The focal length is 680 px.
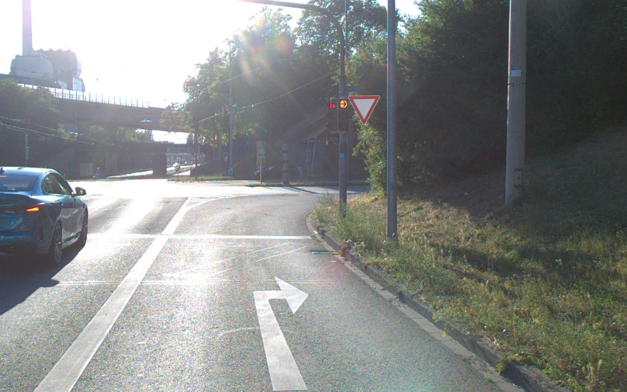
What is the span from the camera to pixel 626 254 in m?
8.69

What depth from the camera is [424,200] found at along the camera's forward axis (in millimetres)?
17673

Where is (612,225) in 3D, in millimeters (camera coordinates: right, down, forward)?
(4327, 399, 10027)

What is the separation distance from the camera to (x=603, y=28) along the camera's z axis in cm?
1619

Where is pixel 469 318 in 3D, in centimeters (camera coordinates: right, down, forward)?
(143, 107, 633)

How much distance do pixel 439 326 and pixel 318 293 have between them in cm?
197

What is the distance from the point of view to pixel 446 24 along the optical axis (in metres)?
18.6

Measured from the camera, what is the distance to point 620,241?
9.21 meters

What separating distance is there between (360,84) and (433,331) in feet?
50.4

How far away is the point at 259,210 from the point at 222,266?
39.9 feet

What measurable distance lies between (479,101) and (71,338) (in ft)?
47.1

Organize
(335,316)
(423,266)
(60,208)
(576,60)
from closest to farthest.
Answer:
(335,316) → (423,266) → (60,208) → (576,60)

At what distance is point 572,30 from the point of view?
16.1m

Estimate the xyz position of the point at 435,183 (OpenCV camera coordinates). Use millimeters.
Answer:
(3402, -325, 19085)

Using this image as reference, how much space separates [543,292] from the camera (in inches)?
309

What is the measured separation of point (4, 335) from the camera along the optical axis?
6060 mm

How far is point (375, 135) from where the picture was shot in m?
21.7

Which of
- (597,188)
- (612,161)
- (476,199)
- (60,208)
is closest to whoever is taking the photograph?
(60,208)

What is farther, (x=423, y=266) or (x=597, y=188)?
(x=597, y=188)

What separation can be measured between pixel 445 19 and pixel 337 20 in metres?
3.29

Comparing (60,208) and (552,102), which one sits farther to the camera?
(552,102)

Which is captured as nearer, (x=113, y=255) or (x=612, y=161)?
(x=113, y=255)

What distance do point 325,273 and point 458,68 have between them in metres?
10.5
